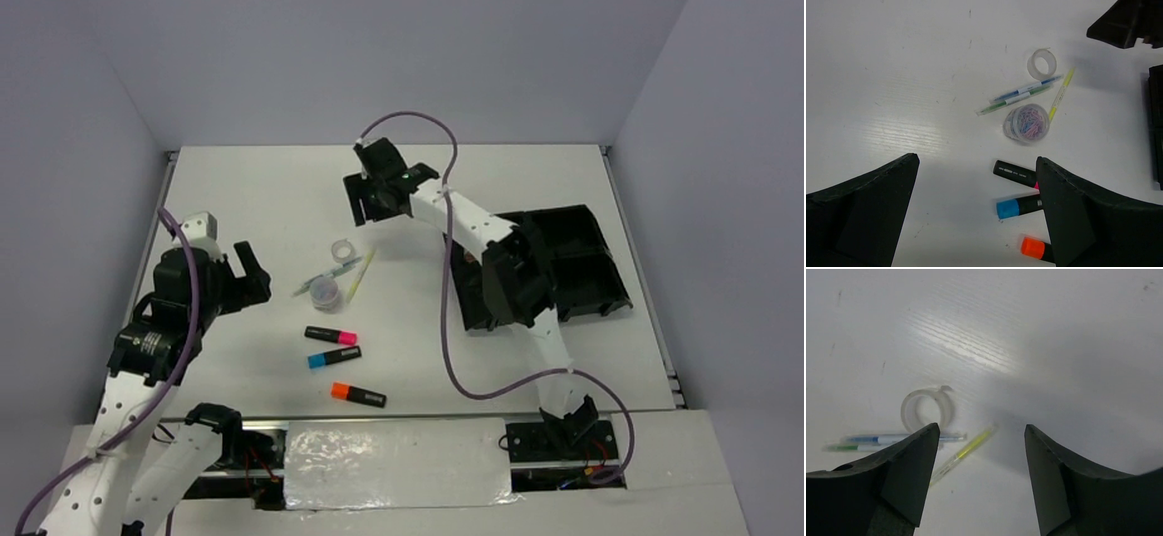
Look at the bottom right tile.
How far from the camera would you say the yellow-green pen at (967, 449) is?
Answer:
Somewhere near 24.2 centimeters.
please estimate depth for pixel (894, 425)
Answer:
Approximately 25.0 centimeters.
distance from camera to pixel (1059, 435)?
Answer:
Depth: 22.3 centimeters.
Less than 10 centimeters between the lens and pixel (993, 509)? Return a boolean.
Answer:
False
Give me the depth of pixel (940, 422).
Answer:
Its depth is about 24.0 centimeters.
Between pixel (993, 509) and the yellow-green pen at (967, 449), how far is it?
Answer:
Somewhere around 7.7 centimeters.
